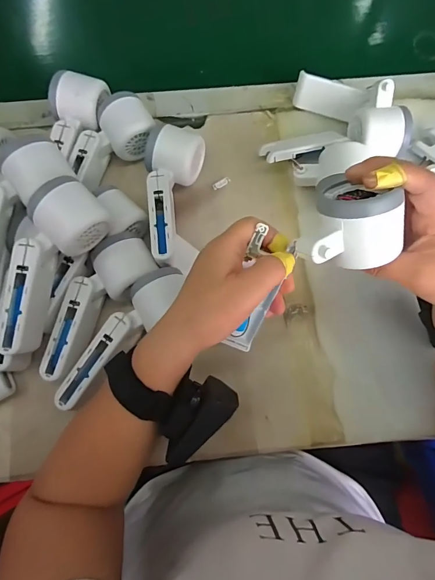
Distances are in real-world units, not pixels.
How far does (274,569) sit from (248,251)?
22.0 centimetres

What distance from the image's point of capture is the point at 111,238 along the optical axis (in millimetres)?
368

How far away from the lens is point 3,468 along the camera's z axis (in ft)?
1.140

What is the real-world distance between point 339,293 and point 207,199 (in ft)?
0.618

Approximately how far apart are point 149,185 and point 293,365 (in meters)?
0.245

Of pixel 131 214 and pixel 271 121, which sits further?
pixel 271 121

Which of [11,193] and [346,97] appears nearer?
[11,193]

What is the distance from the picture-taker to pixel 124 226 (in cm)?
37.1

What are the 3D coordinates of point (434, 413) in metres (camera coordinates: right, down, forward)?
(0.219, 0.125, 0.362)

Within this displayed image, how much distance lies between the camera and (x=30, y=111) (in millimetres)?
445

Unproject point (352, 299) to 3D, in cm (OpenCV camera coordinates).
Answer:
(15.0, 1.1, 39.9)

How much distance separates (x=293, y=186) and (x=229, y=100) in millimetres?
147

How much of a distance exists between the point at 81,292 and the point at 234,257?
0.177 meters

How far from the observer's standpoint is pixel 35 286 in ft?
1.061

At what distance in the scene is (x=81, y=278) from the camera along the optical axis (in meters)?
0.358

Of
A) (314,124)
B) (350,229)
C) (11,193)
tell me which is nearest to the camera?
(350,229)

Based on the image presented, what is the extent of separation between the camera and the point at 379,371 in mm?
390

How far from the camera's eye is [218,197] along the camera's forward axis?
43.4cm

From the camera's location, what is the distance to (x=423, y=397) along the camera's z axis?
0.369 m

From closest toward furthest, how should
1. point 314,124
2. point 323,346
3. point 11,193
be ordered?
point 11,193, point 323,346, point 314,124

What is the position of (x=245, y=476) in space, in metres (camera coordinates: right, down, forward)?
(0.032, 0.211, 0.406)

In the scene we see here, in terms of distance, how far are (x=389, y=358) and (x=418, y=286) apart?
0.140m
